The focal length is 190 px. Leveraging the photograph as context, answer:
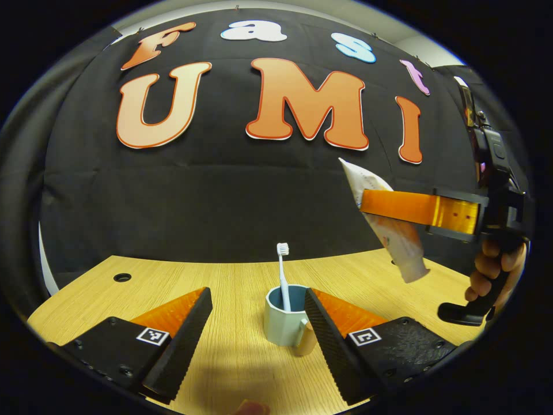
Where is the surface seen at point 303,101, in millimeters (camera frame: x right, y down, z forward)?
(88, -356, 458)

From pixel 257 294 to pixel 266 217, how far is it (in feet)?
0.823

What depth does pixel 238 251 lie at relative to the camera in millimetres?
552

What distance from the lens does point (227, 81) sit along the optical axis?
0.398 meters

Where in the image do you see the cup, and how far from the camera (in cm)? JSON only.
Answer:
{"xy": [285, 316], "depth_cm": 21.1}

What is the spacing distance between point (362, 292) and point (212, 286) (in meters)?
0.389

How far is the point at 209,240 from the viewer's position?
521mm

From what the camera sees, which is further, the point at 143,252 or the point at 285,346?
the point at 143,252

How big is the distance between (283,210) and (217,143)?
0.287 meters

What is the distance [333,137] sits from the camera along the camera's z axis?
0.509 meters

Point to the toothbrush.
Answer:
[285,290]

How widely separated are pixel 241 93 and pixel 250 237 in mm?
487

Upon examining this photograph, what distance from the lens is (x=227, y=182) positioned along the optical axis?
48.6cm

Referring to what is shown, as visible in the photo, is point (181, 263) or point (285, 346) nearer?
point (285, 346)

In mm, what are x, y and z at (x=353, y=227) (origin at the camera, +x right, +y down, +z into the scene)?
(284, 82, 628)

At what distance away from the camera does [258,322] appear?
11.48 inches

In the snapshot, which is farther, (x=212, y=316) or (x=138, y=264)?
(x=138, y=264)

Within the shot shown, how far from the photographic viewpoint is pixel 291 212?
0.554 m

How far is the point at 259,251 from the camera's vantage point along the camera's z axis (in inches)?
22.32
